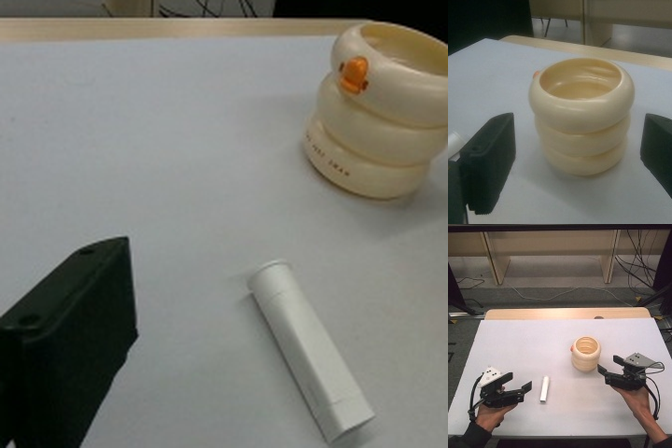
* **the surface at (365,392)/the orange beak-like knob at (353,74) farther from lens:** the orange beak-like knob at (353,74)
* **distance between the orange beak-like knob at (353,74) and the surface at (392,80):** 0.025 metres
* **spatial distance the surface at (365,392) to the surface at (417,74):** 0.186 metres
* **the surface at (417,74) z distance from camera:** 0.251 metres
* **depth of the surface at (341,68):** 0.275 metres
